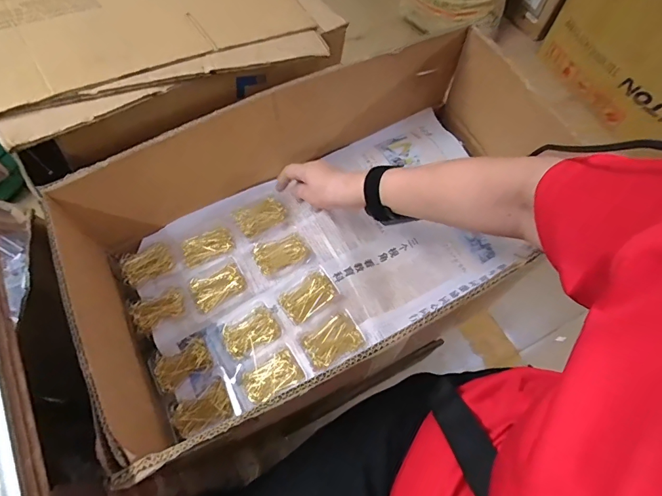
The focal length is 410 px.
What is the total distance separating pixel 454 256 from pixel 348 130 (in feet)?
0.868

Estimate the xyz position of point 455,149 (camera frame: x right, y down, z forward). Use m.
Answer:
(0.203, -0.162, 0.675)

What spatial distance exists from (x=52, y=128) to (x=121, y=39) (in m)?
0.152

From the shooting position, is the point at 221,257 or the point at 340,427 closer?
the point at 340,427

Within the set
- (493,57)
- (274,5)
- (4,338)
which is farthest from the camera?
(274,5)

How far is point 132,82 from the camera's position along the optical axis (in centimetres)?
51.8

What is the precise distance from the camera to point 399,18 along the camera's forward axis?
1653 mm

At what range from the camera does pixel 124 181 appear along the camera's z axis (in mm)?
516

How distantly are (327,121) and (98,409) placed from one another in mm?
468

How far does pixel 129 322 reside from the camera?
561 mm

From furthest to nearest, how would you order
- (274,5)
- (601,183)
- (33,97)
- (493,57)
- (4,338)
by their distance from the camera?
1. (274,5)
2. (493,57)
3. (33,97)
4. (4,338)
5. (601,183)

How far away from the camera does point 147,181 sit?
1.773 feet

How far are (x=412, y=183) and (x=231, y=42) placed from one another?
339 mm

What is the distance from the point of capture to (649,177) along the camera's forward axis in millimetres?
256

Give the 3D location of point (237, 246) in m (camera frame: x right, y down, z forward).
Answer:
(-0.137, -0.003, 0.604)

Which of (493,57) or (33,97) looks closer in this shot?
(33,97)

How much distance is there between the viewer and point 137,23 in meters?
0.560

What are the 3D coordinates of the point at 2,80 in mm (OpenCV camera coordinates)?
(-388, -197, 493)

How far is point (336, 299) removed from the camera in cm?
56.1

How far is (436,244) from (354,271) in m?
0.131

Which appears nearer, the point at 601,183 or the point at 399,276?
the point at 601,183

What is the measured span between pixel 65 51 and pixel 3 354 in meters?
0.392

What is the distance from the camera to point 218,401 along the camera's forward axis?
50.9 centimetres
